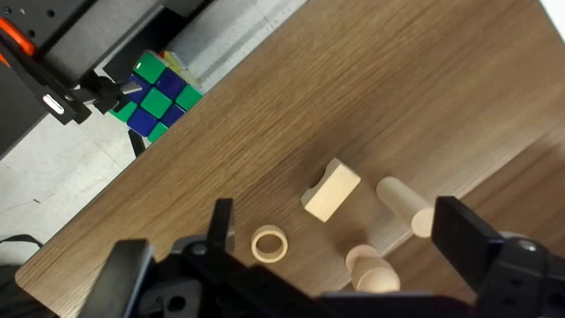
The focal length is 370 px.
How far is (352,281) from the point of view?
1.472 ft

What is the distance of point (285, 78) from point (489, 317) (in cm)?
32.7

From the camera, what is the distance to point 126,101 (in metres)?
0.430

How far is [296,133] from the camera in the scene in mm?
396

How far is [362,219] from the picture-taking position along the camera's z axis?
43.0 centimetres

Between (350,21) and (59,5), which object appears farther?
(350,21)

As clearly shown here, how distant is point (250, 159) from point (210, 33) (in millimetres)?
754

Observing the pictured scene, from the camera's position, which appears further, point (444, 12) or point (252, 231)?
point (252, 231)

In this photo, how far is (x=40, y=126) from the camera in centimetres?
105.4

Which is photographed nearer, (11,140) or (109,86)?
(11,140)

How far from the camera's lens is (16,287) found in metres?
1.009

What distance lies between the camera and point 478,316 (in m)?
0.076

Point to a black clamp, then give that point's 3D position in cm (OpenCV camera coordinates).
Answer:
(33, 74), at (-21.1, -7.2, 31.0)

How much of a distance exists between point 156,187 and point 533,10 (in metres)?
0.426

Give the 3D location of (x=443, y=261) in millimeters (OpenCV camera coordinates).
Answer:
(199, 127, 458)

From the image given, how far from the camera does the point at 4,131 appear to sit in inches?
13.79

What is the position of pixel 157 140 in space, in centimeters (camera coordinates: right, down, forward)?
(-13.1, -1.9, 38.5)

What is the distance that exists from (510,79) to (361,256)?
24.7cm
